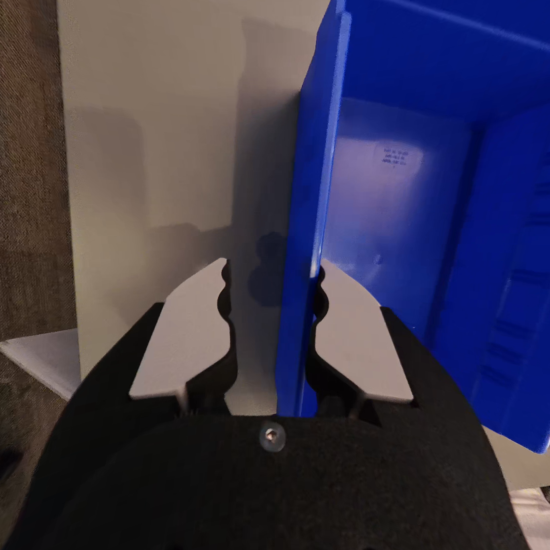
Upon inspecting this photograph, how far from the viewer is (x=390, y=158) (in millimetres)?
208

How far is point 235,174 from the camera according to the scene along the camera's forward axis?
187mm

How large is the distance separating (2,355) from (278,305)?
119.9cm

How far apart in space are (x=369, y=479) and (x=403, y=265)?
0.227 m

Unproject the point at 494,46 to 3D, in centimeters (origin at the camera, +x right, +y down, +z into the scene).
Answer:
(12.6, -13.1, 13.3)

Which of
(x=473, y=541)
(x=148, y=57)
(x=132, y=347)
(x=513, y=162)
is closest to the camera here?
(x=473, y=541)

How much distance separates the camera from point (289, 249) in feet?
0.587

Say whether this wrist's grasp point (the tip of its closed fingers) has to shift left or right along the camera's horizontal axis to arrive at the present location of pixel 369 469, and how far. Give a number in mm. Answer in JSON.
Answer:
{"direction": "right", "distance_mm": 19}

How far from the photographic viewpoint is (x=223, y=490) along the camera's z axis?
0.137 feet

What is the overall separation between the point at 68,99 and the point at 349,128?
0.206 meters

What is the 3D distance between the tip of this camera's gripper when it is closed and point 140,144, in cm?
13.4

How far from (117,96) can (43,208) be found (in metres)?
0.914

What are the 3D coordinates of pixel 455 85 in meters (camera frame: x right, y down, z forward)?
(0.130, -0.136, 0.166)

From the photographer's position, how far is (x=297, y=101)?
0.601ft

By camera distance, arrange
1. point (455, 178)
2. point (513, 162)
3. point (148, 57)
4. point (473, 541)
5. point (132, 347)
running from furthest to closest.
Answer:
point (455, 178) → point (513, 162) → point (148, 57) → point (132, 347) → point (473, 541)

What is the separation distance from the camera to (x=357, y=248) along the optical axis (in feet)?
0.724

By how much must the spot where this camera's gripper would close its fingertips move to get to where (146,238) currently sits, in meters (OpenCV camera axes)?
(-0.102, -0.021, 0.041)

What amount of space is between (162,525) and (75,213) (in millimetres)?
206

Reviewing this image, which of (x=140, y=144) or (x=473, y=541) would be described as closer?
(x=473, y=541)

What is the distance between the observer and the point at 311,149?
0.419 feet

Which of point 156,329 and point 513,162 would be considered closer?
point 156,329

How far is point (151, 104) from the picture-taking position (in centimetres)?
16.6

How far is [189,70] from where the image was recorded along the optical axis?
0.542 ft

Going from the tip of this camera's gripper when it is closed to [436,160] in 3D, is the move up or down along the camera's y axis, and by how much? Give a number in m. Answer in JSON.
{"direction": "up", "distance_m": 0.099}

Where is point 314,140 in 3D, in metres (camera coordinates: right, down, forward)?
(0.021, -0.072, 0.124)

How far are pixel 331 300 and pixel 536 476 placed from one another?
58.0 centimetres

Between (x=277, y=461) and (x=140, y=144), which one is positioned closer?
(x=277, y=461)
